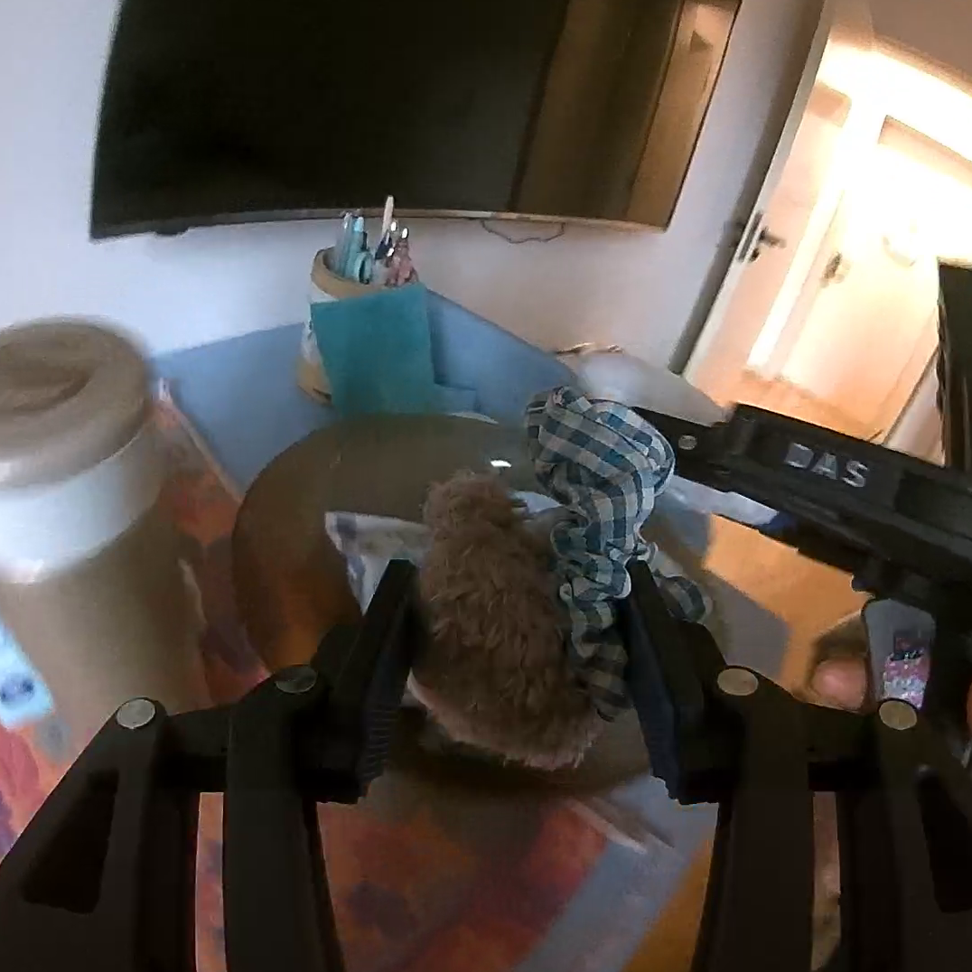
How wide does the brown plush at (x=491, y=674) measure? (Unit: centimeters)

That'd be about 2.7 cm.

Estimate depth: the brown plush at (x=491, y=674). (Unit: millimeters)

94 mm or so.

